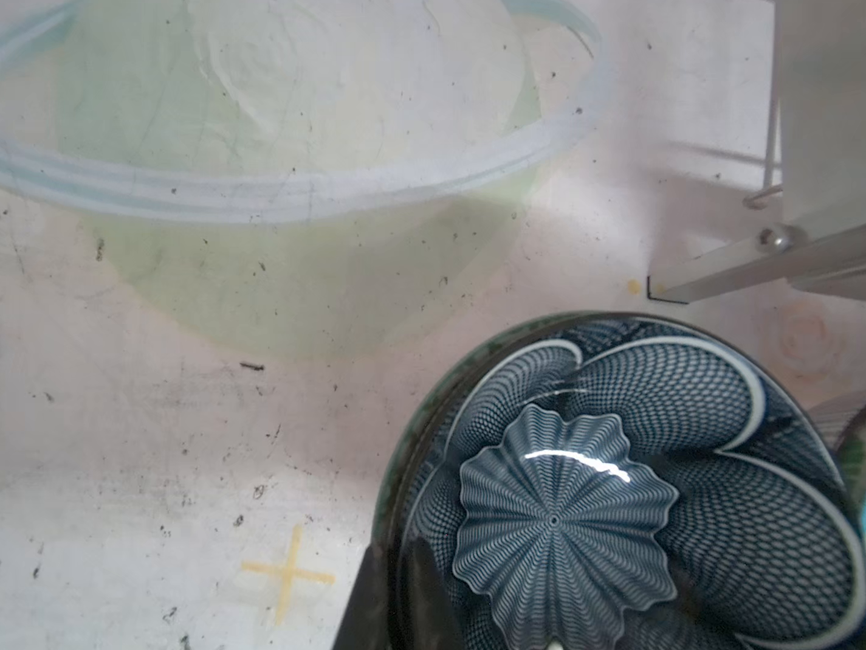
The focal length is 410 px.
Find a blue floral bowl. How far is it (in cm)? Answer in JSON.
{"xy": [707, 610], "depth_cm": 12.0}
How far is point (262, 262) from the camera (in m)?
0.161
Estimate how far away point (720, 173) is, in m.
0.192
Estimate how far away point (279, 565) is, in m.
0.150
